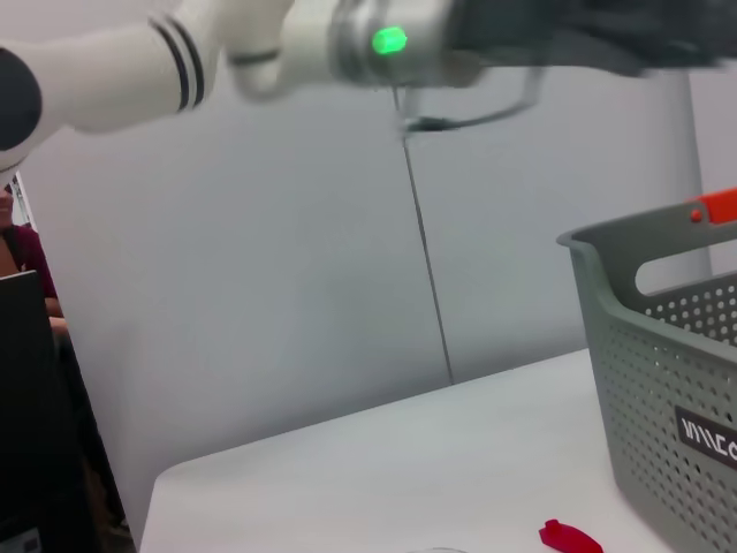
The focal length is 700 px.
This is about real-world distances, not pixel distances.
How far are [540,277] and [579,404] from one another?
0.209m

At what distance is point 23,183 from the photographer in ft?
2.373

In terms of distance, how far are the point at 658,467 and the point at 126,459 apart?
0.580 meters

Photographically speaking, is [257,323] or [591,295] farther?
[257,323]

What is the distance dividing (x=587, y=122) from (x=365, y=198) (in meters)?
0.278

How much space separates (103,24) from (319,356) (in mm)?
418

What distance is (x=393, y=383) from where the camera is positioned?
32.80 inches

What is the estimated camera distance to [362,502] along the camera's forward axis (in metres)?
0.583

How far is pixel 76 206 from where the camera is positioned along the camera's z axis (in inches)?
28.98

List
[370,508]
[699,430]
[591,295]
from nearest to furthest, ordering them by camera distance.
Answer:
[699,430] < [591,295] < [370,508]

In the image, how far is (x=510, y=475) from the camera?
0.574 meters

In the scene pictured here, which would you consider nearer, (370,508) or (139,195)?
(370,508)

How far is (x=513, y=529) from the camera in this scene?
0.500 meters

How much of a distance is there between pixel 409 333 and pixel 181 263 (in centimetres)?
27.3

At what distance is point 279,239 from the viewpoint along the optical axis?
0.783m

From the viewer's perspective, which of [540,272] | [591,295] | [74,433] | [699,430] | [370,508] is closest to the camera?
[699,430]

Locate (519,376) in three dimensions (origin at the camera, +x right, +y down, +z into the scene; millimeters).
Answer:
(162, 108, 784)

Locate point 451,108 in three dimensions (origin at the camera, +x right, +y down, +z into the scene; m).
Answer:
(0.087, -0.194, 0.793)

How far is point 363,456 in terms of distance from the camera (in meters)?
0.670

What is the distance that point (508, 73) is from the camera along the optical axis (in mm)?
795

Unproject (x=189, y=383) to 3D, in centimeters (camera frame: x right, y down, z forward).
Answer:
(-20.8, 11.6, 78.4)

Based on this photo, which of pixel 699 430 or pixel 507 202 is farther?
pixel 507 202

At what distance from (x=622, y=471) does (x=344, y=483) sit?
0.247 m
